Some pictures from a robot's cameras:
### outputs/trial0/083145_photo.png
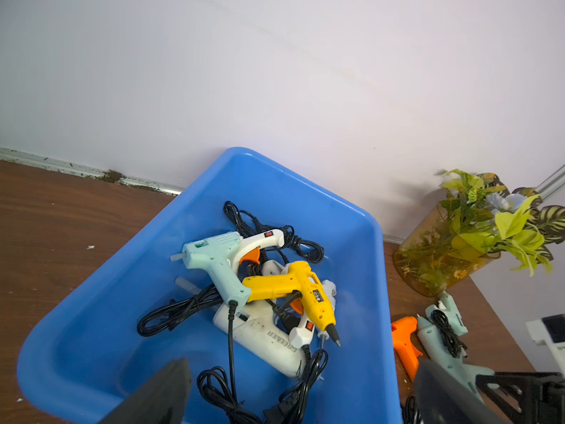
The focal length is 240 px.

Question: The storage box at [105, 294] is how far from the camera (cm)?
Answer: 20.4 centimeters or so.

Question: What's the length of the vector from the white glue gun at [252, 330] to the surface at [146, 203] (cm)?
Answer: Looks like 29.0 centimeters.

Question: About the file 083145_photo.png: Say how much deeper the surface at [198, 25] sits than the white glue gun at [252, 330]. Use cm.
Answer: By about 4.7 centimeters.

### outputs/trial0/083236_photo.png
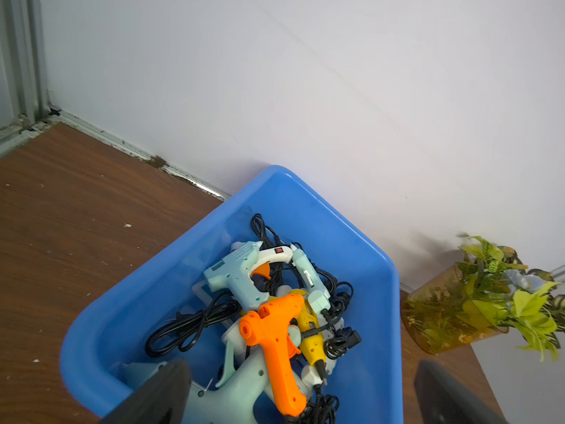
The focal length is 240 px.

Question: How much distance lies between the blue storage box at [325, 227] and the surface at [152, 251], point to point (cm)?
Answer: About 29.8 centimeters, straight-line.

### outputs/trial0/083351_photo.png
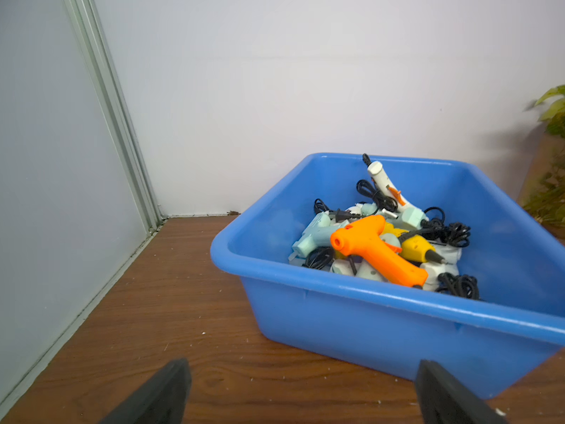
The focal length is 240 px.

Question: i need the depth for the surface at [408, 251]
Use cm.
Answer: About 29.5 centimeters from the camera.

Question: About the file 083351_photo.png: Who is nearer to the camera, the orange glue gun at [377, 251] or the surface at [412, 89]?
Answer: The orange glue gun at [377, 251] sits closer.

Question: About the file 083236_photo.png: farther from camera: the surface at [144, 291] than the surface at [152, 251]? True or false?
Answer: False.

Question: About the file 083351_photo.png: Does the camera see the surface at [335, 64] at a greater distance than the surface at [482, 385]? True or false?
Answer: True.

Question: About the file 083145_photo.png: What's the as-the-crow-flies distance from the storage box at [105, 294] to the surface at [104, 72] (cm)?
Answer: I get 32.6 centimeters.

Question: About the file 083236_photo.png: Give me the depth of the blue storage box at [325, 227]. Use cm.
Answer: It's roughly 47.1 centimeters from the lens.

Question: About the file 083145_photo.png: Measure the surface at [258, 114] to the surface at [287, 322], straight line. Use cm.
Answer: Close to 32.5 centimeters.

